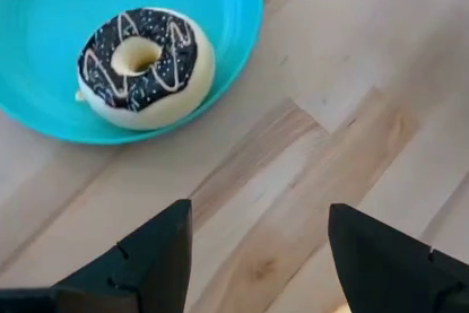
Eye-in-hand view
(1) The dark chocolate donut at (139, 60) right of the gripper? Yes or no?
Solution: No
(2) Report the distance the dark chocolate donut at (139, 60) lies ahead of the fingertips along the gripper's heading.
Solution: 13.6 cm
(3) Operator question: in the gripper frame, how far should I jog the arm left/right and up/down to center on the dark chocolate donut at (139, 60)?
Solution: 6.8 cm to the left and 3.3 cm up
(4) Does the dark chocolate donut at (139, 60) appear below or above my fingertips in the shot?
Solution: Above
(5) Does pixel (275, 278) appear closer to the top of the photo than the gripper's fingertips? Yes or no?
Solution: No
